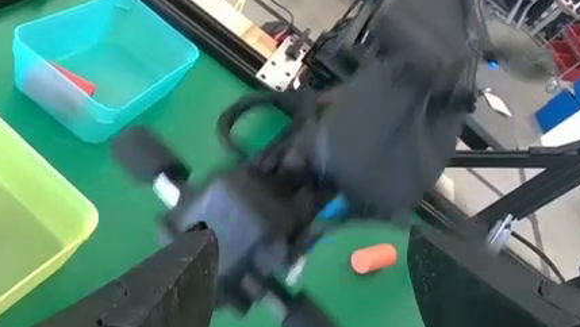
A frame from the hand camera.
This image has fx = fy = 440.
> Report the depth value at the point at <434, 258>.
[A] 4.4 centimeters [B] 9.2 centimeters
B
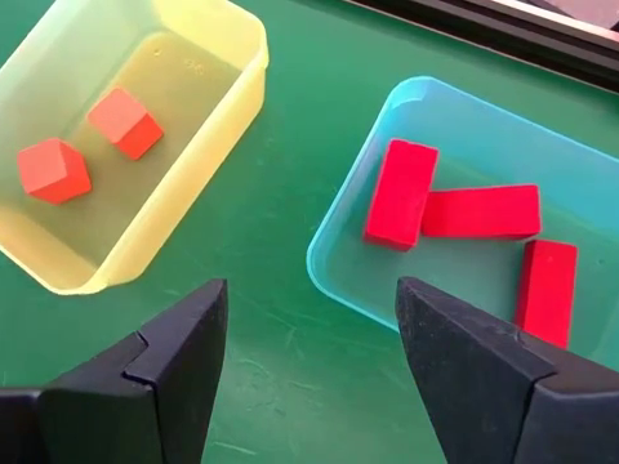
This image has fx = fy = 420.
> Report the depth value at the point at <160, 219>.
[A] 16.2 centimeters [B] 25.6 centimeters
B
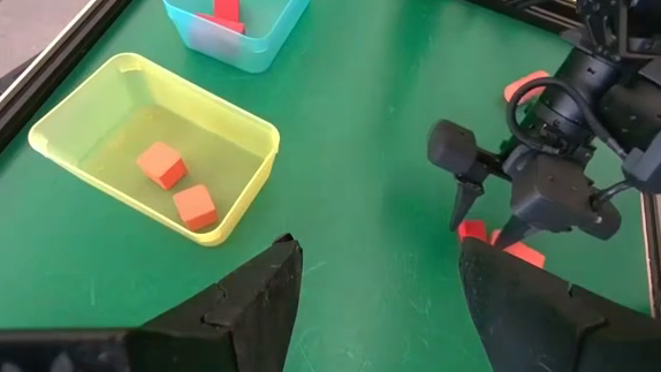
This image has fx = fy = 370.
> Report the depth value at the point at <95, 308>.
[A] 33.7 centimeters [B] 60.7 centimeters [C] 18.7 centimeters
A
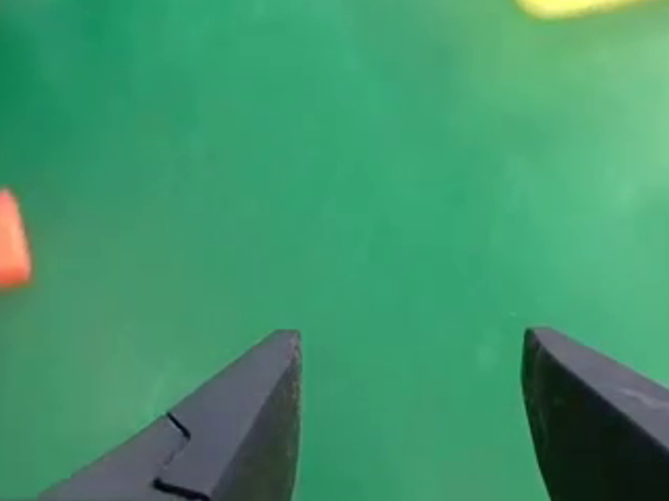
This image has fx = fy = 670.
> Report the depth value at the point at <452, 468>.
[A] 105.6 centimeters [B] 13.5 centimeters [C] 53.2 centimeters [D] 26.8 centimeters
D
